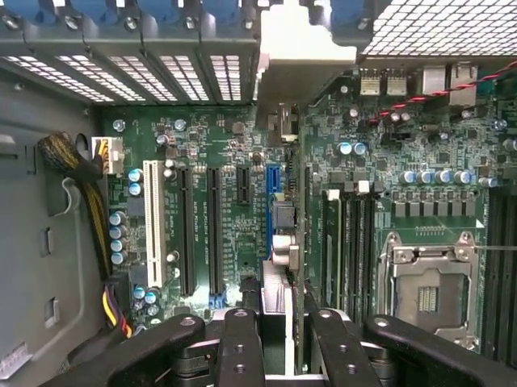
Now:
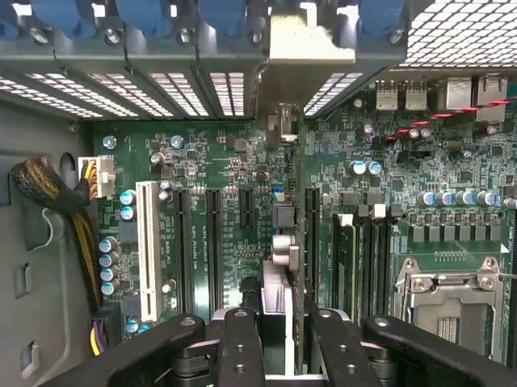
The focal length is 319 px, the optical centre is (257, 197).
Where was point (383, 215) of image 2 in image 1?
[367, 191]
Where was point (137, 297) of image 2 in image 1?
[144, 267]
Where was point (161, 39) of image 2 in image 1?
[171, 26]
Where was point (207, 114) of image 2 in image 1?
[207, 98]
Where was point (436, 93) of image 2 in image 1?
[415, 80]
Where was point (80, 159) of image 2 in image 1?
[93, 138]
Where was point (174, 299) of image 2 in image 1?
[177, 269]
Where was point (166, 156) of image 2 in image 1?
[170, 137]
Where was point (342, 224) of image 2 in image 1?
[330, 199]
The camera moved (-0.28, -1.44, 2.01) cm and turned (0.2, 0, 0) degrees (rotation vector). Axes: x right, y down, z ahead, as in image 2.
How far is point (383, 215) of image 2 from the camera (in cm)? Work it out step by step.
Same point in image 1: (367, 191)
Lens distortion: small
Corrected for the turn = (367, 191) rotated by (-0.2, 0, 0) degrees = (367, 192)
Parallax in y = 192 − 215 = -23 px
Pixels from centre = 192 − 197 = -5 px
Depth = (focal length × move down − pixels from centre × move ahead) ÷ parallax = (319 × (-1.44) − (-5) × 2.01) ÷ (-23) = (-459.36 − (-10.05)) ÷ (-23) = -449.31 ÷ (-23) = 19.5 cm
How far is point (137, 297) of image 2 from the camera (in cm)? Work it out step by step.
Same point in image 1: (144, 267)
Lens distortion: small
Corrected for the turn = (144, 267) rotated by (-0.2, 0, 0) degrees = (144, 268)
Parallax in y = 268 − 297 = -29 px
Pixels from centre = 268 − 197 = 71 px
Depth = (focal length × move down − pixels from centre × move ahead) ÷ parallax = (319 × (-1.44) − 71 × 2.01) ÷ (-29) = (-459.36 − 142.71) ÷ (-29) = -602.07 ÷ (-29) = 20.8 cm
